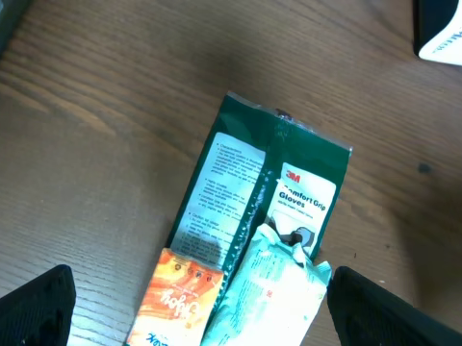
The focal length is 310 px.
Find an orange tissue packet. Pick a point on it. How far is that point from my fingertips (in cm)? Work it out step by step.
Where the fingertips would meet: at (196, 284), depth ≈ 9.5 cm
Orange tissue packet: at (176, 306), depth ≈ 23.2 cm
Ahead = object depth - fingertip depth = 23.2 - 9.5 = 13.7 cm
Right of the fingertips ≈ -1.6 cm
Down from the fingertips ≈ 6.5 cm
Distance = √(ahead² + right² + down²) = √(13.7² + (-1.6)² + 6.5²) = 15.2 cm
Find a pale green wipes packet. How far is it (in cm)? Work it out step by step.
Location: (275, 294)
Edges: (231, 283), (310, 322)
Size in pixels = √((310 - 231)² + (322 - 283)²) = 88 px
Actual size ≈ 7.2 cm
Distance = focal length · actual size / size in pixels = 310 · 7.2 / 88 = 25.4 cm
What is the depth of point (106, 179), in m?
0.27
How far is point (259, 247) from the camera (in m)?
0.26
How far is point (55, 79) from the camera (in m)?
0.28
